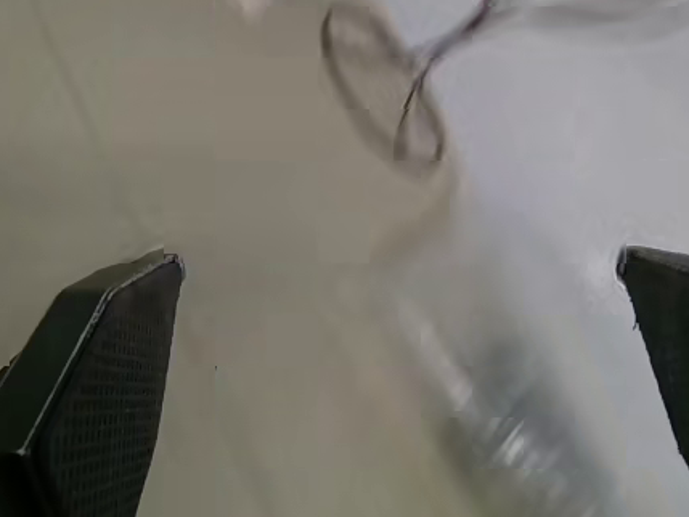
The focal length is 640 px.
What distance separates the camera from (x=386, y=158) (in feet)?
1.609

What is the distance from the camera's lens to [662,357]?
0.093 m

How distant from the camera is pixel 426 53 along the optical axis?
2.037 feet

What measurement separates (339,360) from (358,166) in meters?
0.167

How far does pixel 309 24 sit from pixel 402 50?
141mm

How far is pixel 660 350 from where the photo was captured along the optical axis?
94 mm

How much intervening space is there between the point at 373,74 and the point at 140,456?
500 millimetres

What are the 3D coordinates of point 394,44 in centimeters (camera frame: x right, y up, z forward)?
(4.8, 20.4, 60.0)

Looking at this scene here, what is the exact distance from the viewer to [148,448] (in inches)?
3.30

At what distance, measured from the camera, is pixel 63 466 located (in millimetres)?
61

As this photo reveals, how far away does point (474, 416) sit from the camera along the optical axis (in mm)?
396

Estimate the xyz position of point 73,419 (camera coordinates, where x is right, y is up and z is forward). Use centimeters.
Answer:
(-2.7, -1.6, 6.3)

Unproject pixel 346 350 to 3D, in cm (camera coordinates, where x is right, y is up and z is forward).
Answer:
(0.1, -4.9, 34.4)

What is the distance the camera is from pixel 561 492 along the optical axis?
0.414 meters

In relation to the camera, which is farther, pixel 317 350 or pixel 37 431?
pixel 317 350

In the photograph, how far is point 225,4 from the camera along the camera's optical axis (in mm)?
415

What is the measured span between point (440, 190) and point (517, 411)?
7.80 inches

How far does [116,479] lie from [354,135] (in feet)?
1.359

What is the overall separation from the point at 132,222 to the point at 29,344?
0.714 ft
